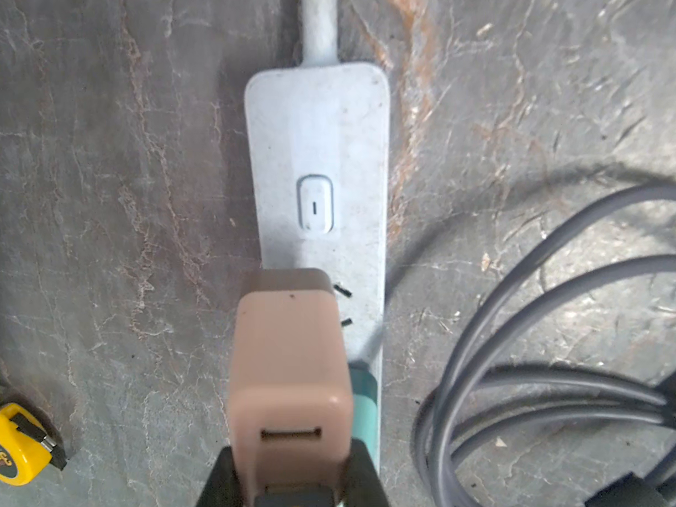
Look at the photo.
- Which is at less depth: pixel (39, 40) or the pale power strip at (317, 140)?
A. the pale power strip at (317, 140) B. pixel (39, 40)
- A.
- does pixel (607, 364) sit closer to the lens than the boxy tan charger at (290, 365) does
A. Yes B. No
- B.
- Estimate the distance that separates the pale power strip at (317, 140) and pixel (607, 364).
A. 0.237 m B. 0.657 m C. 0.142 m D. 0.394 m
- C.
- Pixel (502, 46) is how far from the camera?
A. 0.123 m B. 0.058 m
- A.
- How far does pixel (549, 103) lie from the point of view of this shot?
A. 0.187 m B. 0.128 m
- B.
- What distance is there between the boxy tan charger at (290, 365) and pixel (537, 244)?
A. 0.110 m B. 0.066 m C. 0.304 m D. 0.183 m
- A.
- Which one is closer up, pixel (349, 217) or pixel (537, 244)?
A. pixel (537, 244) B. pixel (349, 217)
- B.
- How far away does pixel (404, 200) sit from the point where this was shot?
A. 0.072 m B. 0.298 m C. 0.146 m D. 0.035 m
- C.
